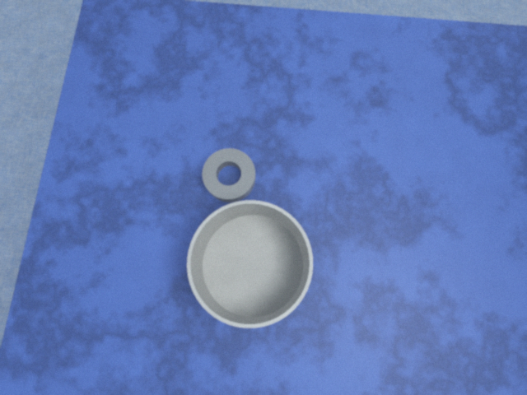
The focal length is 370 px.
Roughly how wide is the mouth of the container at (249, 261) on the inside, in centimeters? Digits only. 12
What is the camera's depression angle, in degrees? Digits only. 77
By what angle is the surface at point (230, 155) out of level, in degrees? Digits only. 0
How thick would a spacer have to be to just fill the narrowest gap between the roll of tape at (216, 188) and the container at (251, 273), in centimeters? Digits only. 2
